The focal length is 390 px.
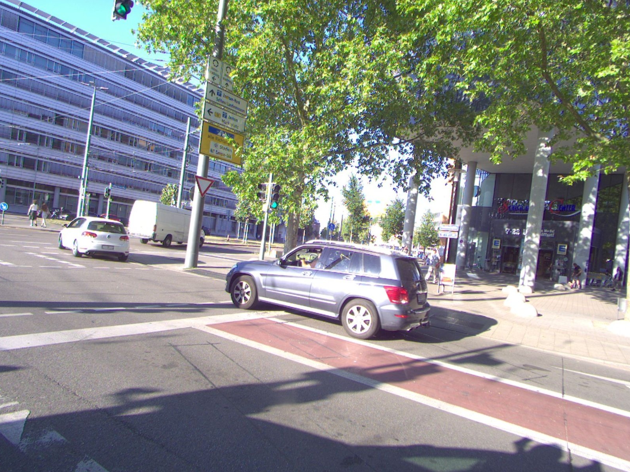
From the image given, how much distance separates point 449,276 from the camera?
55.1 feet

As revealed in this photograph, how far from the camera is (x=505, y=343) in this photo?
8.06m

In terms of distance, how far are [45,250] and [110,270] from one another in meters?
5.13

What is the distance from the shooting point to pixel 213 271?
14458 mm

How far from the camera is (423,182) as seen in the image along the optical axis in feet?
66.2

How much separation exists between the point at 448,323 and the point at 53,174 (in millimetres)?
60765

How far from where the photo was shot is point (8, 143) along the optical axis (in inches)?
1973

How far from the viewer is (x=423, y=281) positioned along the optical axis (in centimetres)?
680

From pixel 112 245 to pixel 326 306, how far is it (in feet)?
32.8

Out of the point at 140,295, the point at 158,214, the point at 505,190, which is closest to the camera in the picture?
the point at 140,295

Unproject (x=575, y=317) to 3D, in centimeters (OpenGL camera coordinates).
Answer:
(899, -272, -1325)

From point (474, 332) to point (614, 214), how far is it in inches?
1285

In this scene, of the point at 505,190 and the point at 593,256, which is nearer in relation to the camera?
the point at 593,256

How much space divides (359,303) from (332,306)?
19.8 inches

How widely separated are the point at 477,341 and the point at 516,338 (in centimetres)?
135

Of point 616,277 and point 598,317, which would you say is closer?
point 598,317

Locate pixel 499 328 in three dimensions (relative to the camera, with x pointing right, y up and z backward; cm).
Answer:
(448, -216, -932)

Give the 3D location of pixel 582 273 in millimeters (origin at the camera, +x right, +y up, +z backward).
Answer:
(18789, -2571, -27001)

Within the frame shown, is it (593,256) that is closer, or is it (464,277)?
(464,277)

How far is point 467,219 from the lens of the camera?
34.9 metres

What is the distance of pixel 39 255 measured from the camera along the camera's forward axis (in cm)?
1287

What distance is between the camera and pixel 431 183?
19997mm

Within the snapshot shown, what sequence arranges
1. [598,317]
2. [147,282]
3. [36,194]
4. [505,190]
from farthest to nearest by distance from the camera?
[36,194], [505,190], [598,317], [147,282]
